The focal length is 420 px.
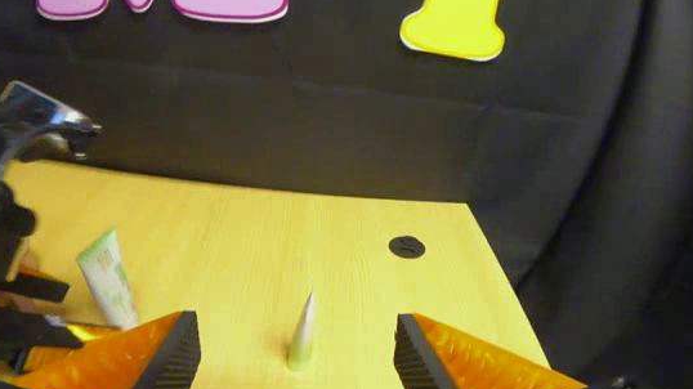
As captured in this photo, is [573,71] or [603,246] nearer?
[573,71]

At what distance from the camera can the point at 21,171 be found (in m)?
0.60

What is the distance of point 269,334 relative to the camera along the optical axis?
1.439 ft

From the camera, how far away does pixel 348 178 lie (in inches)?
26.85

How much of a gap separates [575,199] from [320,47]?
0.61 metres

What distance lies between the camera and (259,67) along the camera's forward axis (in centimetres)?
53.3

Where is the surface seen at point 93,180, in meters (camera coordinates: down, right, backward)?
(-0.014, -0.442, -0.627)

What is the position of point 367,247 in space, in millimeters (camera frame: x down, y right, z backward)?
(90, 32, -604)

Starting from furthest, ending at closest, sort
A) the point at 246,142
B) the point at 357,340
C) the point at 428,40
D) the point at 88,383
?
the point at 246,142 → the point at 428,40 → the point at 357,340 → the point at 88,383

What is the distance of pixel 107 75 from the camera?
51.3cm

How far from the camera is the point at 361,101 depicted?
0.58 m

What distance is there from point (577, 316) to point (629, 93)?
0.50m

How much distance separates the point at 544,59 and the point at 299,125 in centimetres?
40.3

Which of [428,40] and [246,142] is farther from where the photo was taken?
[246,142]

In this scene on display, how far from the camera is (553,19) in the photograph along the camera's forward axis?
0.52 metres

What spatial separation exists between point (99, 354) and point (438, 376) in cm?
10.1

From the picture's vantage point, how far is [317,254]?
57.5 centimetres

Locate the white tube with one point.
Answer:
(108, 280)

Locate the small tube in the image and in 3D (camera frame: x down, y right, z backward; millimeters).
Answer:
(303,334), at (153, -37, -374)
